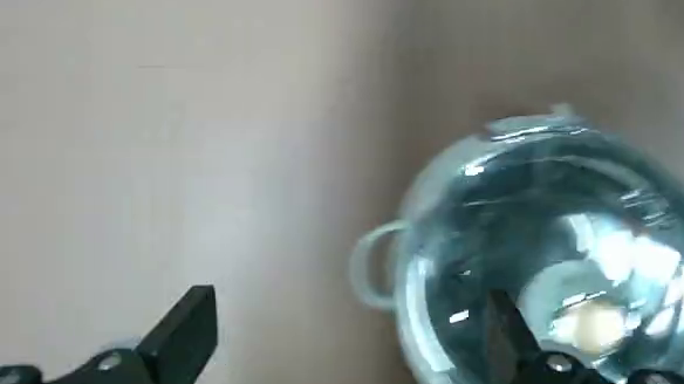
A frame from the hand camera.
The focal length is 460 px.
Seen from the wrist camera, the lid seen at (540, 210) is offset from the fingertips by 134 millimetres right.
The remaining forward travel before the fingers are even with the lid seen at (540, 210) is 203 millimetres.
